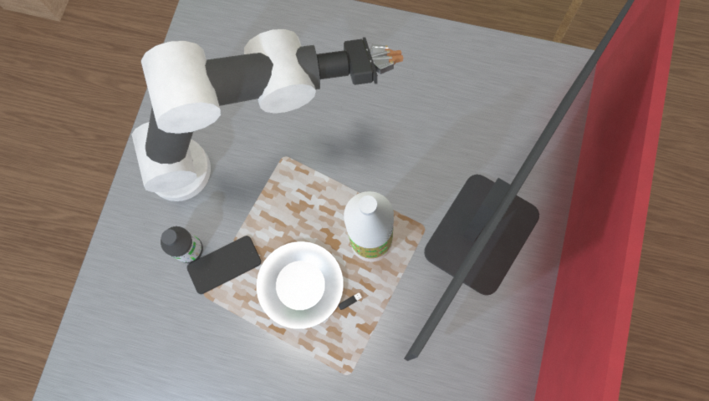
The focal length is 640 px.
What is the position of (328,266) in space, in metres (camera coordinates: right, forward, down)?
(-0.053, 1.331, 0.136)

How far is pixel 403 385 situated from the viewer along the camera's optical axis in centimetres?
127.8

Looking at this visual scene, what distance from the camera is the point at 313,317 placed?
130.6cm

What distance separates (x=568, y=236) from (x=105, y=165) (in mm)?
1528

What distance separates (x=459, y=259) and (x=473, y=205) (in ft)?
0.395

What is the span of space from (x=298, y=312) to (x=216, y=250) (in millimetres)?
219

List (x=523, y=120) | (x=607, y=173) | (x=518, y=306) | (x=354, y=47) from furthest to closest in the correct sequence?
1. (x=523, y=120)
2. (x=518, y=306)
3. (x=354, y=47)
4. (x=607, y=173)

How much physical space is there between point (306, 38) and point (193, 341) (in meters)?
0.717

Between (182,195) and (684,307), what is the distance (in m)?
1.515

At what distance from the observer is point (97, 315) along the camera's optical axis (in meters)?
1.341

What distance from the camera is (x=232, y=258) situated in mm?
1348

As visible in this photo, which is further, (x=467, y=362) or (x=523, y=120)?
(x=523, y=120)

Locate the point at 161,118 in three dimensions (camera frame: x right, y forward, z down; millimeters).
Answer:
(-310, 1034, -133)

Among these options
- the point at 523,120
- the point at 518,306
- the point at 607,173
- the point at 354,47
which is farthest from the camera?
the point at 523,120

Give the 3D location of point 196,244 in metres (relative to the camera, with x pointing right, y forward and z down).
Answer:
(-0.324, 1.321, 0.090)

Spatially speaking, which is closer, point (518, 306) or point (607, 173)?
point (607, 173)

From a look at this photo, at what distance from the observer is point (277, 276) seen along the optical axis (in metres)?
1.339

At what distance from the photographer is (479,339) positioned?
129.4 cm

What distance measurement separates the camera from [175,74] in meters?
1.028

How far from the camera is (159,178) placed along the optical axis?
1.265 meters

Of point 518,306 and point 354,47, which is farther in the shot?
point 518,306

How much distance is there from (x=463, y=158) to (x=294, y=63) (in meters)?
0.448

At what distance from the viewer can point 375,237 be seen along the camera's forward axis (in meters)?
1.114
